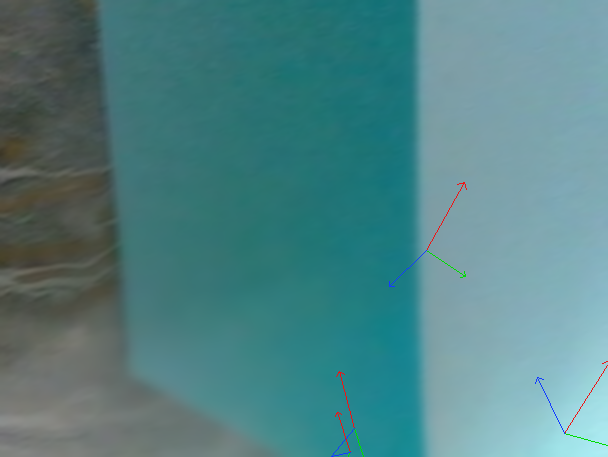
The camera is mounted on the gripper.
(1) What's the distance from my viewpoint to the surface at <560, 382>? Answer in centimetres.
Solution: Approximately 10.8 centimetres.
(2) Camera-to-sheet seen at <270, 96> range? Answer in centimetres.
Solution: Somewhere near 8.1 centimetres.
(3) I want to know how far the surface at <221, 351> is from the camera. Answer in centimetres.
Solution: 9.8 centimetres or so.
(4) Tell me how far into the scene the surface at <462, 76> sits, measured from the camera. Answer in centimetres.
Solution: Approximately 7.6 centimetres.
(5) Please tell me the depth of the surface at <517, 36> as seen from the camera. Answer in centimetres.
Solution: The surface at <517, 36> sits about 7.9 centimetres away.
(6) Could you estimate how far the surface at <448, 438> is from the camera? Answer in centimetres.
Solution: The surface at <448, 438> sits about 9.2 centimetres away.
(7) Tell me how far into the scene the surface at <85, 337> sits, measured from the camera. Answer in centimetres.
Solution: Its depth is about 10.7 centimetres.
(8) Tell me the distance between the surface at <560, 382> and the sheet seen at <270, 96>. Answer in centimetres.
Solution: Roughly 5.5 centimetres in a straight line.
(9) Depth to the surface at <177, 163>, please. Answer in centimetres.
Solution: Somewhere near 9.3 centimetres.
